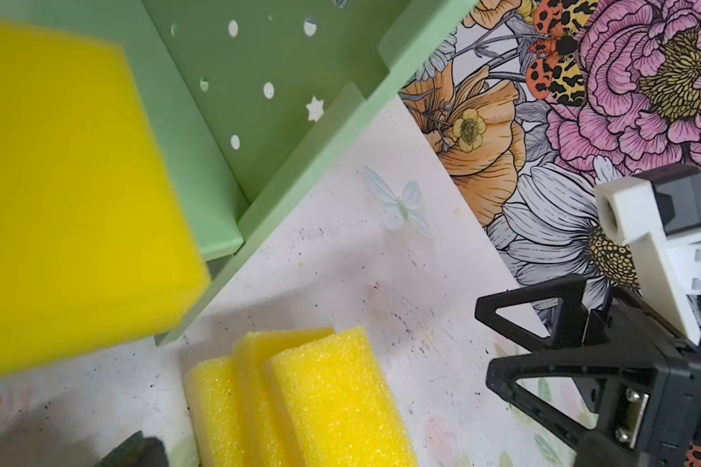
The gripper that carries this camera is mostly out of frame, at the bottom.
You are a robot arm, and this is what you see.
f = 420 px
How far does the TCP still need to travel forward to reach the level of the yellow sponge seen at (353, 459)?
approx. 3.3 inches
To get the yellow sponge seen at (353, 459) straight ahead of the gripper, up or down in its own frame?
down
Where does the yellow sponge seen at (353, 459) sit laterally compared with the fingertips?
left: 0.3 inches
